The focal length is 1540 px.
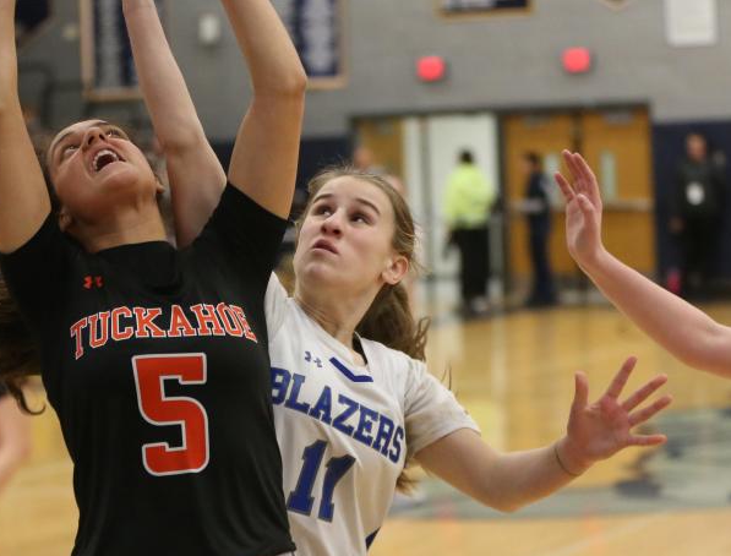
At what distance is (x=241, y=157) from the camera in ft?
8.01

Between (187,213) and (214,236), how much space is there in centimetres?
12

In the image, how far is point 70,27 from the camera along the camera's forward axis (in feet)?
55.4

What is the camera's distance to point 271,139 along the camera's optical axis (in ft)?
7.99

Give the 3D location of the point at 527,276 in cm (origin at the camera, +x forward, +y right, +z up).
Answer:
(1687, 177, 2)

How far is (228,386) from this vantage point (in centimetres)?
229

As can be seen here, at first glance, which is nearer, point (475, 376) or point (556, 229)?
point (475, 376)

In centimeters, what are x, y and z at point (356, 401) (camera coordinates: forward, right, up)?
(265, -1, -21)

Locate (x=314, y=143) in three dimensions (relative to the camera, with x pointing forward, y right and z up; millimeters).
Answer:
(16595, -553, 1441)

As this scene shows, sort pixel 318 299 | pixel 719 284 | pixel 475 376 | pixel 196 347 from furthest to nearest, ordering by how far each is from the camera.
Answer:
1. pixel 719 284
2. pixel 475 376
3. pixel 318 299
4. pixel 196 347

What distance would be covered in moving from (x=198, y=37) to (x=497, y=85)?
321 cm

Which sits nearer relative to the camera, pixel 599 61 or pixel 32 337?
pixel 32 337

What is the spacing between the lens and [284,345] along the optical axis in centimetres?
262

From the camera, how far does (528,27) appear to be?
15.8 meters

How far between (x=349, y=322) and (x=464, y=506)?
443cm

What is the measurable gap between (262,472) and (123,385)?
10.0 inches

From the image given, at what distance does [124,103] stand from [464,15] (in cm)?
389

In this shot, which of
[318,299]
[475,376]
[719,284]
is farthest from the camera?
[719,284]

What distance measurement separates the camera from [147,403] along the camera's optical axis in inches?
88.3

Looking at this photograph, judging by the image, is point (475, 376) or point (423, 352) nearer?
point (423, 352)

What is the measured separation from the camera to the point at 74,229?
2480mm

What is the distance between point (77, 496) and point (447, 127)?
1489 cm

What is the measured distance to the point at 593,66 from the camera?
15.6m
